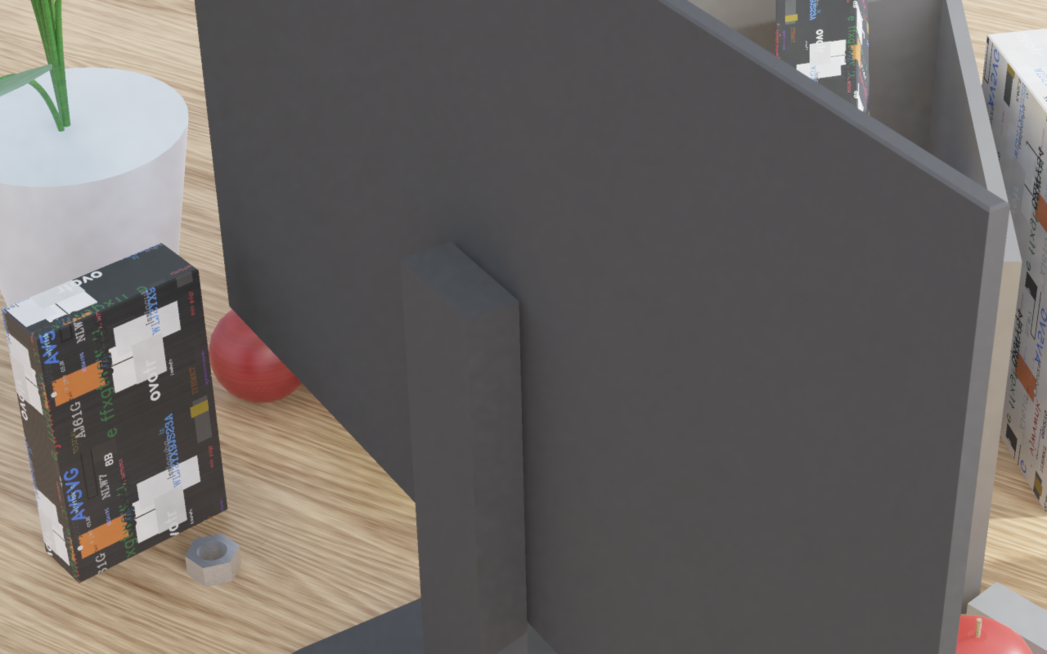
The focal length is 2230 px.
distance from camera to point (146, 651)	116 centimetres
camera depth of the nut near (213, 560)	120 centimetres
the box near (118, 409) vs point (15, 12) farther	point (15, 12)
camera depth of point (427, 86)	93 centimetres
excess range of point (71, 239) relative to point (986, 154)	19 centimetres
